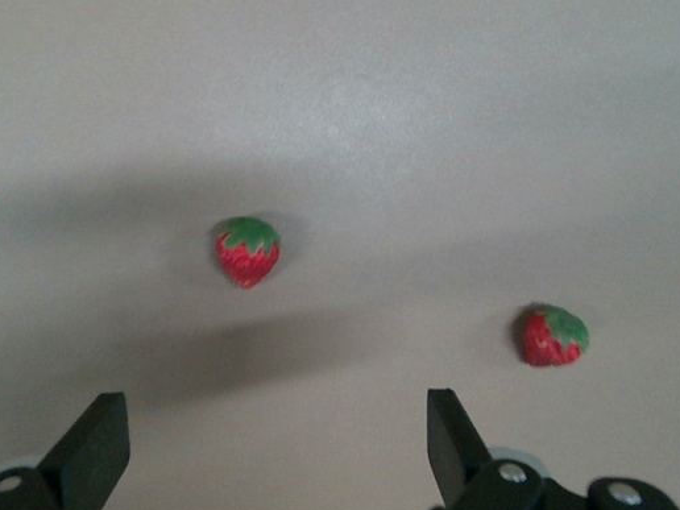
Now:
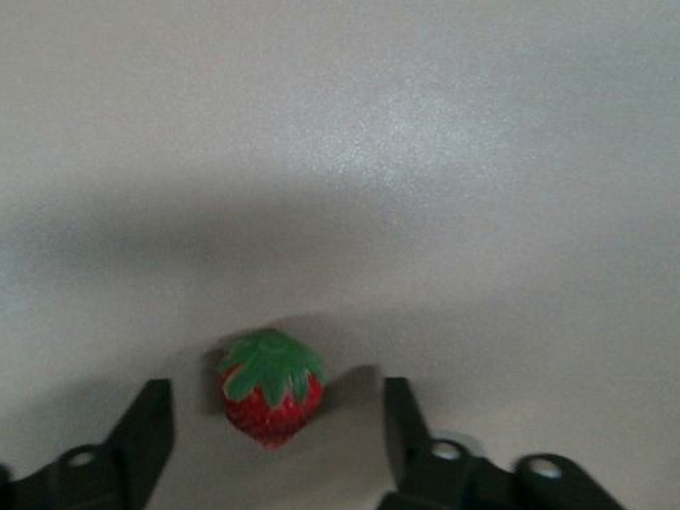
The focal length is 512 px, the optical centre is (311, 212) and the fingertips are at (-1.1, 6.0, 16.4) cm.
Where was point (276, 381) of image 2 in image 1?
[254, 241]
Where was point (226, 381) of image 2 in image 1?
[223, 239]
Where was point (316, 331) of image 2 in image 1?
[278, 221]
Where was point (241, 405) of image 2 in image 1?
[232, 251]
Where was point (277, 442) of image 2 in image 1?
[250, 283]
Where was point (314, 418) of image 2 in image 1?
[273, 272]
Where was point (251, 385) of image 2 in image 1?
[239, 241]
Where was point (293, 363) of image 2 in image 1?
[264, 232]
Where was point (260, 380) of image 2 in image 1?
[244, 239]
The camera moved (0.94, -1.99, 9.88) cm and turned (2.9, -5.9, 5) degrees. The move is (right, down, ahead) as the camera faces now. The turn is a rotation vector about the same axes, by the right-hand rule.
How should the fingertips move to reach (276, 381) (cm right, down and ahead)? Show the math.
Same point in image 1: (254, 241)
Lens distortion: small
With the camera's turn undone = (254, 241) rotated by (-2.9, 5.9, -5) degrees = (311, 269)
Parallax in y = 269 - 381 = -112 px
Pixels from centre = 269 - 212 = 57 px
Depth = (focal length * move down - pixels from centre * move ahead) / parallax = (512 * (-1.99) - 57 * 9.88) / (-112) = (-1018.88 - 563.16) / (-112) = -1582.04 / (-112) = 14.1 cm
Right of the camera = (x - centre x) * depth / focal length = (276 - 311) * 14.1 / 512 = -1.0 cm
Down from the camera = (y - centre y) * depth / focal length = (381 - 212) * 14.1 / 512 = 4.7 cm
Offset = (right, down, depth) - fingertips = (-1.0, 4.7, 14.1) - (-1.1, 6.0, 16.4) = (0.1, -1.3, -2.3) cm
Between the fingers? maybe
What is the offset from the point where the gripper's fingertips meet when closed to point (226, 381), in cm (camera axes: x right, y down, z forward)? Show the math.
Same point in image 1: (223, 239)
Lens distortion: small
With the camera's turn undone = (223, 239) rotated by (-2.9, 5.9, -5) degrees = (280, 270)
Parallax in y = 270 - 381 = -111 px
Pixels from centre = 270 - 212 = 58 px
Depth = (focal length * move down - pixels from centre * move ahead) / parallax = (512 * (-1.99) - 58 * 9.88) / (-111) = (-1018.88 - 573.04) / (-111) = -1591.92 / (-111) = 14.3 cm
Right of the camera = (x - centre x) * depth / focal length = (226 - 311) * 14.3 / 512 = -2.4 cm
Down from the camera = (y - centre y) * depth / focal length = (381 - 212) * 14.3 / 512 = 4.7 cm
Offset = (right, down, depth) - fingertips = (-2.4, 4.7, 14.3) - (-1.1, 6.0, 16.4) = (-1.3, -1.3, -2.1) cm
Between the fingers? maybe
